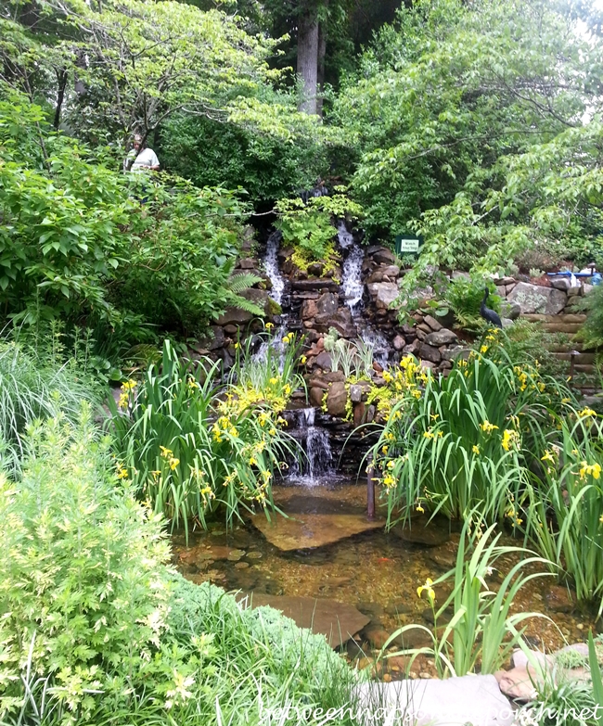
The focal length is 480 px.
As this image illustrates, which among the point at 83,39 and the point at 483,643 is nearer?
the point at 483,643

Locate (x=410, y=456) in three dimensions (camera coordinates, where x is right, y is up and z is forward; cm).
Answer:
(66, -56, 292)

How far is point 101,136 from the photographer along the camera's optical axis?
5398 millimetres

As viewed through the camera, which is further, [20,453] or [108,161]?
[108,161]

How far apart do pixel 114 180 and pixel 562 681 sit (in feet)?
13.4

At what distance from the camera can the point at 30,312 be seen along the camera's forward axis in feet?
10.8

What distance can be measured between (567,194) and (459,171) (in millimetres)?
5355

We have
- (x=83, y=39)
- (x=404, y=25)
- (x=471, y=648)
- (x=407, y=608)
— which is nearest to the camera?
(x=471, y=648)

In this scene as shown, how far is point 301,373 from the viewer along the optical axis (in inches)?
206

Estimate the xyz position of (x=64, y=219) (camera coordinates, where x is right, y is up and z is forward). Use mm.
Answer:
(-1510, 916, 3084)

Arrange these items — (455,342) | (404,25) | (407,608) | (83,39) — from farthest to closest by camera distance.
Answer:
1. (404,25)
2. (83,39)
3. (455,342)
4. (407,608)

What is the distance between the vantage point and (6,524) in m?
1.01

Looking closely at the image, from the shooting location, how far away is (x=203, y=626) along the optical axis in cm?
145

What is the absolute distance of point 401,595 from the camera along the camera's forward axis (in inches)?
94.5

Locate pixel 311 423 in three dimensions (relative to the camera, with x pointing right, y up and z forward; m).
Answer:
(0.09, -0.57, 4.54)

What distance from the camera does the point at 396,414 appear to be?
326cm

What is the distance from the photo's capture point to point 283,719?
1064 millimetres

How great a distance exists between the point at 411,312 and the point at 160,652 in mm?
4902

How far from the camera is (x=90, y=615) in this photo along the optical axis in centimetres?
108

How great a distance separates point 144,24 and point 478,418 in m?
5.18

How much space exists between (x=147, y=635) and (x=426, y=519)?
2451 mm

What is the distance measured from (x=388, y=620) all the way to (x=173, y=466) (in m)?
1.33
